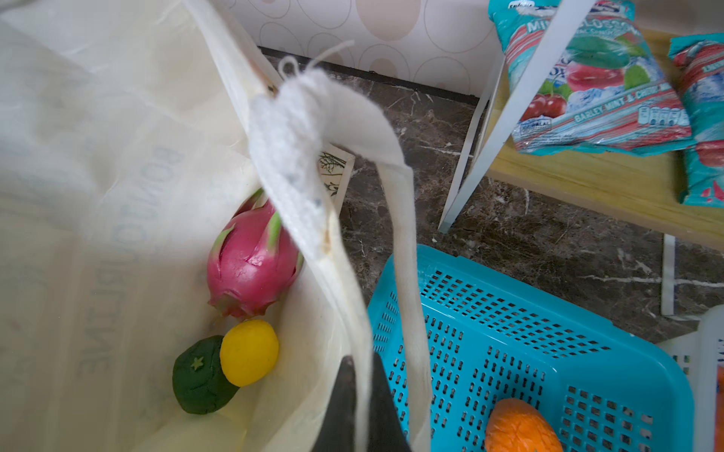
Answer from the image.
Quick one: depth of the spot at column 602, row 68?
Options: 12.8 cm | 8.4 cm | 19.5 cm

19.5 cm

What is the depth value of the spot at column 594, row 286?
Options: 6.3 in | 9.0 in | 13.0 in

13.0 in

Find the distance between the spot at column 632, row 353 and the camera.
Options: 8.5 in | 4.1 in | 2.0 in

8.5 in

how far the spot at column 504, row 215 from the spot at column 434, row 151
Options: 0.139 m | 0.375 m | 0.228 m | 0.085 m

0.139 m

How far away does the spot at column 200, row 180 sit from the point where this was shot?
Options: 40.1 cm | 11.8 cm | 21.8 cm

21.8 cm

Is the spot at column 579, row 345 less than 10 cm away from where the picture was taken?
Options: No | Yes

No

